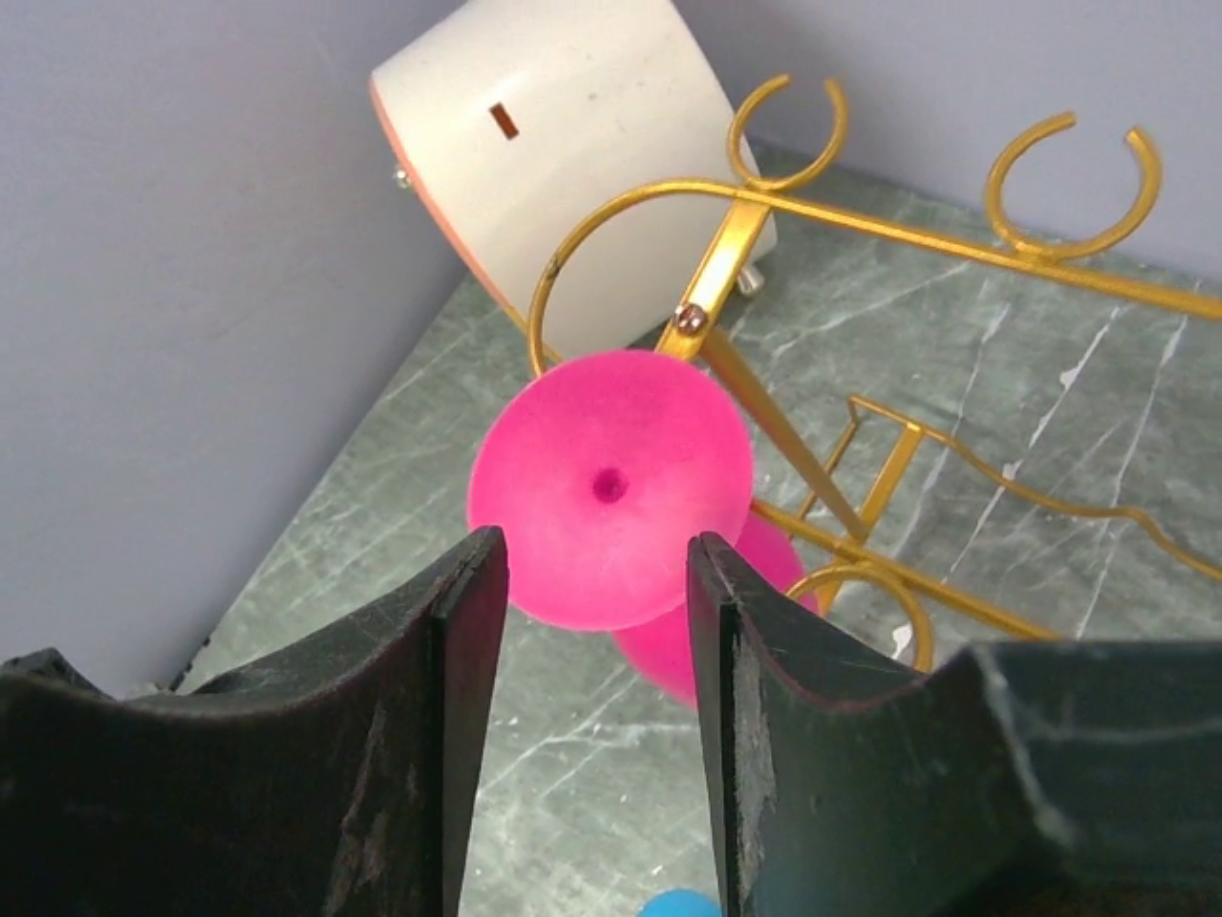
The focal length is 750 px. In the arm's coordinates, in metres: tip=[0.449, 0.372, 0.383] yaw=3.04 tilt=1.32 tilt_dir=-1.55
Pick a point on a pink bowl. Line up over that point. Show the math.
Pink bowl: at (617, 459)
Going straight down, the gripper lands at: (668, 574)
Error right in the image: about -0.013 m
Error up in the image: about 0.032 m
Image right, in the arm's axes = (cos(yaw), sin(yaw)) = (cos(3.04), sin(3.04)) = (-0.995, 0.101)
Image up, in the arm's axes = (-sin(yaw), cos(yaw)) = (-0.101, -0.995)
Move = error right * image right + error up * image up = -0.013 * (-0.995, 0.101) + 0.032 * (-0.101, -0.995) = (0.010, -0.033) m
Goal = tip + move = (0.449, 0.372) + (0.010, -0.033) = (0.459, 0.339) m
Distance to move = sqrt(0.010^2 + (-0.033)^2) = 0.034 m
Lined up before the move (within 0.02 m)? 0.034 >= 0.02, so no
